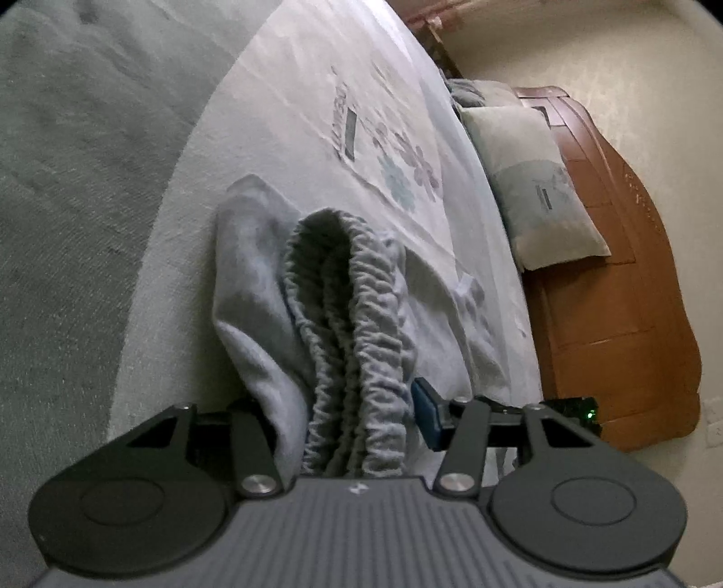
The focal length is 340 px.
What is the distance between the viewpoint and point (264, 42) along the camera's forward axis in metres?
0.188

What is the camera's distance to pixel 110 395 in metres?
0.082

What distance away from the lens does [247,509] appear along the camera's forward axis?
53 mm

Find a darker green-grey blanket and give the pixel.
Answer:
(68,180)

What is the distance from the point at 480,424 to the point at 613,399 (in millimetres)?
1097

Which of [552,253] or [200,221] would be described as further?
[552,253]

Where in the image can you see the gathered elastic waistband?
[356,316]

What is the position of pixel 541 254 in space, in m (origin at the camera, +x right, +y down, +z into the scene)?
(0.598, -0.166, 0.959)

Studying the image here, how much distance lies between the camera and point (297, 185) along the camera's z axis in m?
0.185

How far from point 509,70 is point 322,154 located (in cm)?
233.5

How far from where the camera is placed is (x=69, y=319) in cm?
7.6

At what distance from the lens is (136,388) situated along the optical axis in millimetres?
91

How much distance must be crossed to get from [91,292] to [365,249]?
4.04 inches

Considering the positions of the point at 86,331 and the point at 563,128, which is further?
the point at 563,128

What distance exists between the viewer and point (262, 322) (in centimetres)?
10.9

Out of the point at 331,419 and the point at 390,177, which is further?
the point at 390,177

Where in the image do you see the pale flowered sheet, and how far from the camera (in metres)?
[316,91], 0.234 metres

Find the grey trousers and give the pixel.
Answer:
(270, 289)

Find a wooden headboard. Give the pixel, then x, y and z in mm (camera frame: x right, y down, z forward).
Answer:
(633,294), at (976, -38, 882)

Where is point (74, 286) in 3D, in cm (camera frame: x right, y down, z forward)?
(-9.1, -0.6, 7.9)

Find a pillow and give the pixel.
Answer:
(533,180)

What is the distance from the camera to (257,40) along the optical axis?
0.180m

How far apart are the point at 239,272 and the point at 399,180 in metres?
0.268
